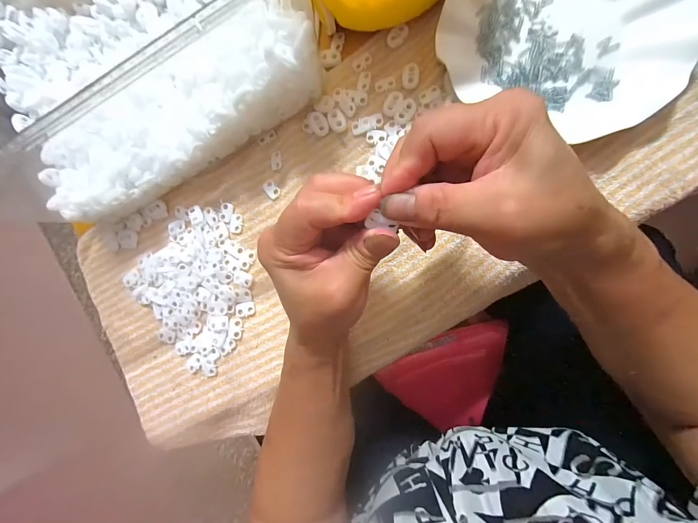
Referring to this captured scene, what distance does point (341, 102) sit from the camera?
0.280 metres

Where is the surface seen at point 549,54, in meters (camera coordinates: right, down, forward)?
(0.167, -0.172, 0.252)

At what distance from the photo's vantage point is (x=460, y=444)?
24.4 centimetres

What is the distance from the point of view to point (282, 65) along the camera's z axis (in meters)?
0.219

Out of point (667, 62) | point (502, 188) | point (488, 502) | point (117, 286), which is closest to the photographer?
point (502, 188)

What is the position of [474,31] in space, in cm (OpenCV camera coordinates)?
(10.6, -19.4, 25.6)

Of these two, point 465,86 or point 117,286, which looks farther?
point 117,286

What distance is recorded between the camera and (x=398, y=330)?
273mm

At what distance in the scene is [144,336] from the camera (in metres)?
0.307

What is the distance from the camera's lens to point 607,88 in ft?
0.782

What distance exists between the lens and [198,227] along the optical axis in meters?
0.296

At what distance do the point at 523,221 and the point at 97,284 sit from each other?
0.393 meters

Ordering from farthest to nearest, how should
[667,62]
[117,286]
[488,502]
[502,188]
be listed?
[117,286] > [667,62] > [488,502] > [502,188]

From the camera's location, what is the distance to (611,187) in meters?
0.243

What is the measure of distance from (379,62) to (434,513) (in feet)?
1.183

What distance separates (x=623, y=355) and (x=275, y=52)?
310 millimetres

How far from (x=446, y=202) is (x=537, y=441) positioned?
23.6cm

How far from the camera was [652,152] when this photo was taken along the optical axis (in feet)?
0.787

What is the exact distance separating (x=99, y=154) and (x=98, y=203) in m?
0.047

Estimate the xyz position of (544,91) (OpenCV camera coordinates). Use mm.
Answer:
(162, -141, 251)

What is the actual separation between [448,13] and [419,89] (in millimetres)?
59

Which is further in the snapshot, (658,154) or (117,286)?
(117,286)

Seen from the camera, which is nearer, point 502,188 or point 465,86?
point 502,188
